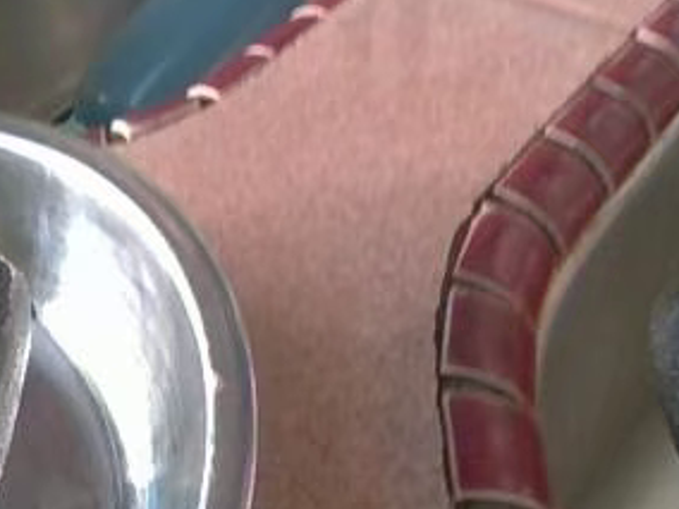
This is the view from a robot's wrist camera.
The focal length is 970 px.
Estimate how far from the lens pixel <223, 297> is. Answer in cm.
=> It's about 12.6 centimetres away.
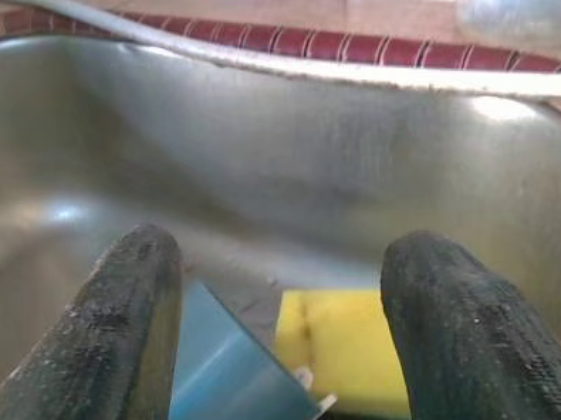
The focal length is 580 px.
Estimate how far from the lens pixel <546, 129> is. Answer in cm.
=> It's about 22.7 centimetres away.
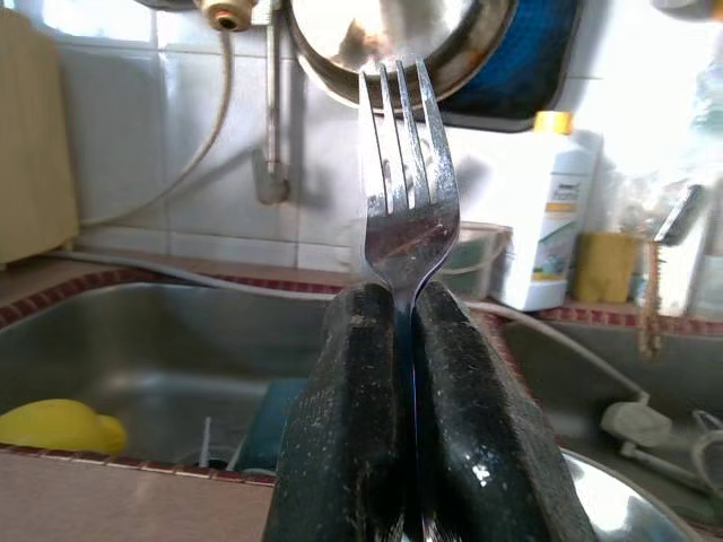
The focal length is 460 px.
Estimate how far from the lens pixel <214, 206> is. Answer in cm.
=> It's about 63.1 centimetres away.
